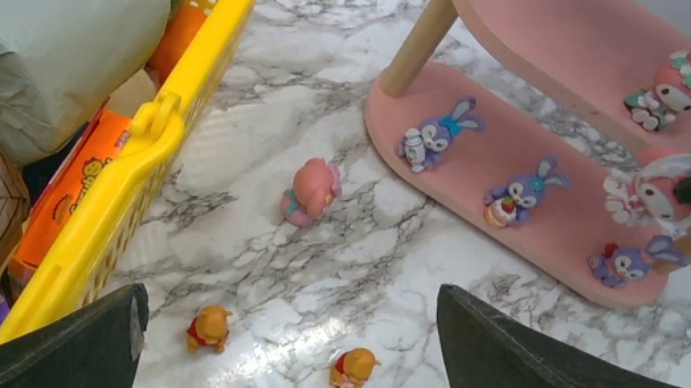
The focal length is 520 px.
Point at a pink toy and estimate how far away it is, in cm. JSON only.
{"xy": [315, 190], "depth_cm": 44.8}
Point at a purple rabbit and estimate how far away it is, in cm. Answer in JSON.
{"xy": [621, 265], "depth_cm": 51.3}
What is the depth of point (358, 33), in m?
0.636
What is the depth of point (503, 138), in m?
0.590
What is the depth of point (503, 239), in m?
0.539
